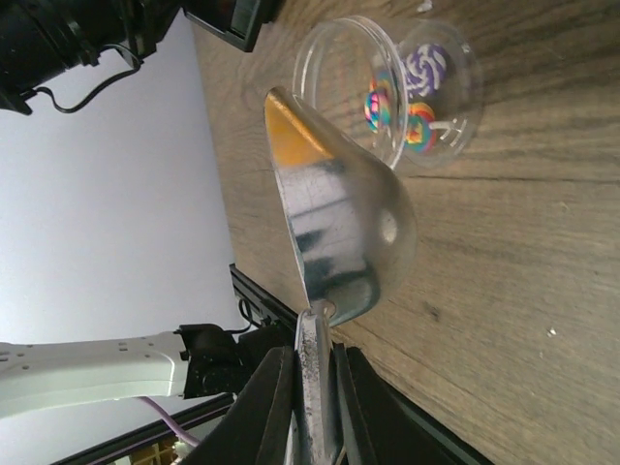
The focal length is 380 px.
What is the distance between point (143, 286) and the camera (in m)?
0.719

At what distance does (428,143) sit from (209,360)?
0.354 m

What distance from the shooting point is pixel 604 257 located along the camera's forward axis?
0.151 meters

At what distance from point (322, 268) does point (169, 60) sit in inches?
28.03

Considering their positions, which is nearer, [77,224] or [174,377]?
[174,377]

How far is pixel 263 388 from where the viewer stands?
68 millimetres

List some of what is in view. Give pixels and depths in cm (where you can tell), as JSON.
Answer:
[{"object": "clear jar", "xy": [325, 44]}, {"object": "scoop", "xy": [339, 232], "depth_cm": 10.1}]

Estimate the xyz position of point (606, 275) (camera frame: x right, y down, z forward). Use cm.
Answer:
(12.1, 1.7, 15.1)

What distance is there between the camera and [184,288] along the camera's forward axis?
2.481ft

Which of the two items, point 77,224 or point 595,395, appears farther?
point 77,224

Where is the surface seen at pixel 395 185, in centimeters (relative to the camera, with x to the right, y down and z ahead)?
(2.6, -1.4, 11.1)

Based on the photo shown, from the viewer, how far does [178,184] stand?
2.364 feet

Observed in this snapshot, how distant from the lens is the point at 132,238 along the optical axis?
2.289 feet

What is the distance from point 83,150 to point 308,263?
680 mm

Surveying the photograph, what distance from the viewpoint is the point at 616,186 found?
0.141 m

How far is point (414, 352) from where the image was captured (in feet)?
0.920

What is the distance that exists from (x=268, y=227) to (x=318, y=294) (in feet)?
1.346

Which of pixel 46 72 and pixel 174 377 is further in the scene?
pixel 174 377
